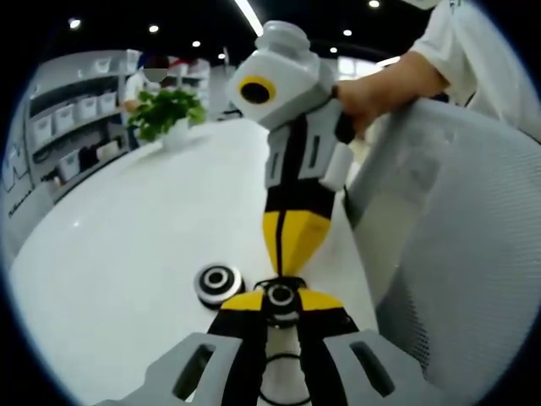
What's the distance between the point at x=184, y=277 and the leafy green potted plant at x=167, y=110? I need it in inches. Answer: 27 inches
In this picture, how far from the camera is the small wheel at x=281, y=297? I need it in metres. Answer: 0.12 metres
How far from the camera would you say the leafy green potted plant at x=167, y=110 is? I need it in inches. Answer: 21 inches
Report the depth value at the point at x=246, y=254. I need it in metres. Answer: 0.18 metres
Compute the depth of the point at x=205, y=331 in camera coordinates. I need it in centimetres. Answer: 11 centimetres
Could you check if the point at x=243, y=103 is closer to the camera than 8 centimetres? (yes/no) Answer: no
